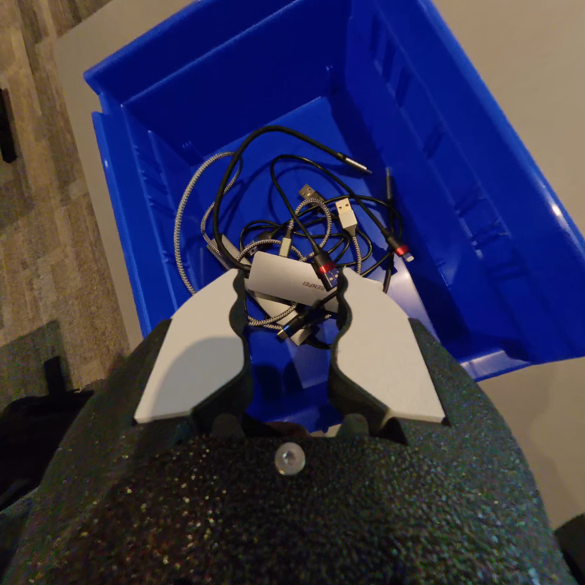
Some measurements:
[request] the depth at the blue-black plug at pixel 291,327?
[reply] Its depth is about 0.202 m.
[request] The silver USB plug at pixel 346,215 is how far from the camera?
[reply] Close to 0.215 m.
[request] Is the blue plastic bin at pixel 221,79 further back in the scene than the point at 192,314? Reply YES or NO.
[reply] YES
